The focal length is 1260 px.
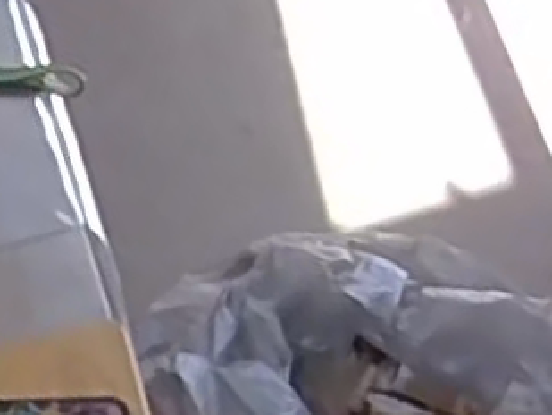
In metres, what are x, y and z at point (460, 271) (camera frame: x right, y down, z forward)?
(0.182, 0.063, 1.242)

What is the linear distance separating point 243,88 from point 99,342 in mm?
920

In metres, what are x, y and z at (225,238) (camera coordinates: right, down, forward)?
(-0.057, 0.036, 1.438)

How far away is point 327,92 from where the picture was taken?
183.3 cm

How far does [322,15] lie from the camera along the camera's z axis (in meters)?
1.897

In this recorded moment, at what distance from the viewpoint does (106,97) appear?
1.511m

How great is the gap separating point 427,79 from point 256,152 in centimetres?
37.5

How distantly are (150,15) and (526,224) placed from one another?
573 millimetres

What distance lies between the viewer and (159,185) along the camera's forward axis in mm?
1471

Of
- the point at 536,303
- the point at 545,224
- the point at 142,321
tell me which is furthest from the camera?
the point at 545,224

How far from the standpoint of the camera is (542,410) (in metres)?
1.200

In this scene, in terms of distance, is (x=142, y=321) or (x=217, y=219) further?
(x=217, y=219)

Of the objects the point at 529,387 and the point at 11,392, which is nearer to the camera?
the point at 11,392

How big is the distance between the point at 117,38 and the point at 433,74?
0.468 meters

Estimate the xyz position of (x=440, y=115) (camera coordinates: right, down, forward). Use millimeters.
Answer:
(231, -129, 1764)

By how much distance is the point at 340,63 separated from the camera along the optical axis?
1.855m

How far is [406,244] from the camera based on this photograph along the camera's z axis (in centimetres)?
124.9

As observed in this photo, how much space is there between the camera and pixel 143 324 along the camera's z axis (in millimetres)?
1260

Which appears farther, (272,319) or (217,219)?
(217,219)

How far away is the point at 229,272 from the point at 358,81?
0.615 meters

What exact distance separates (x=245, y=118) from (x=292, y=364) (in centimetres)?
50.4

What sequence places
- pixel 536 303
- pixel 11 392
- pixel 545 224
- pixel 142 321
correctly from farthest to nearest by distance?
pixel 545 224 → pixel 142 321 → pixel 536 303 → pixel 11 392

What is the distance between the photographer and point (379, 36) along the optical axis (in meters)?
1.857
